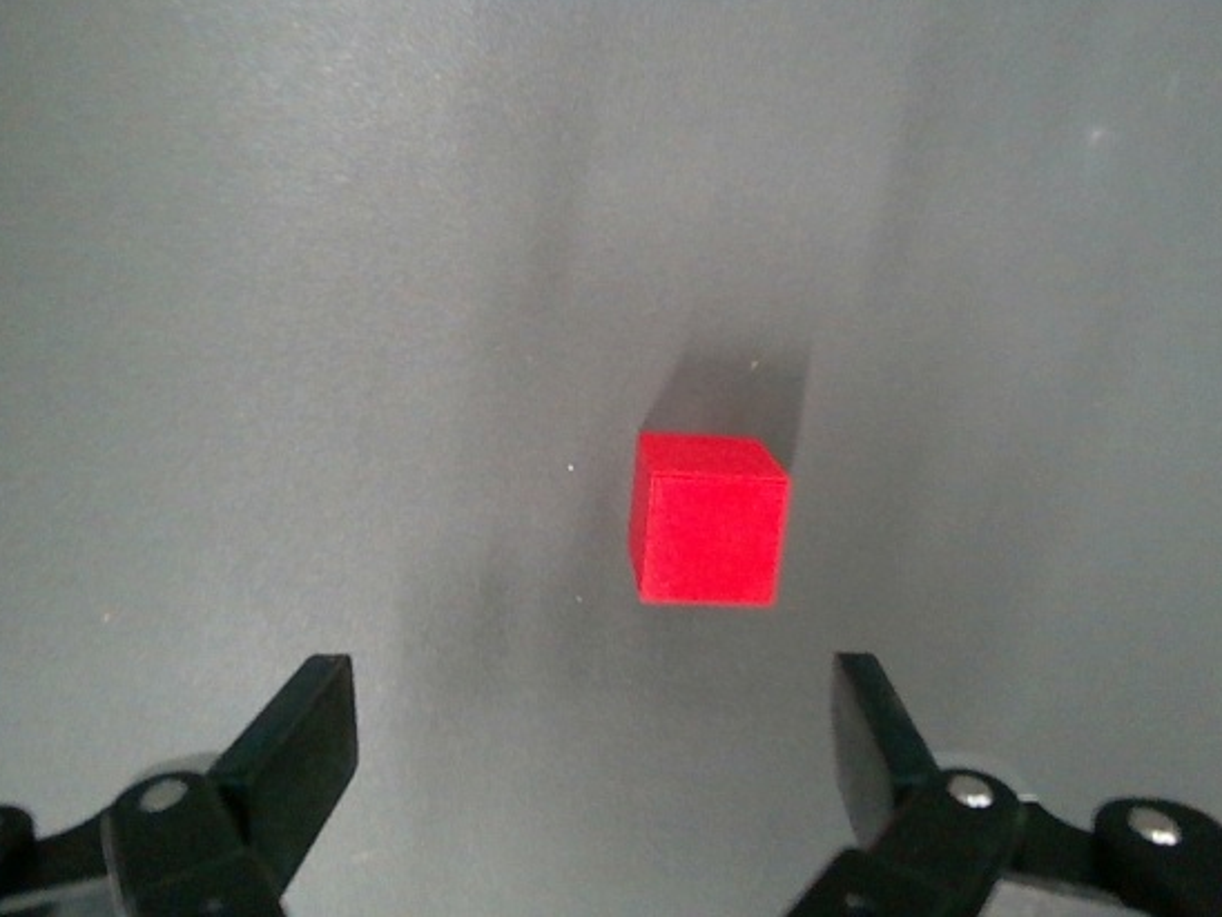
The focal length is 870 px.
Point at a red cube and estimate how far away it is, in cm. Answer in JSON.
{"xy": [708, 494], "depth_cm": 20.7}
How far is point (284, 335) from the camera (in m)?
0.228
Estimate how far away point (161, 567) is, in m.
0.238
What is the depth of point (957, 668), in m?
0.273
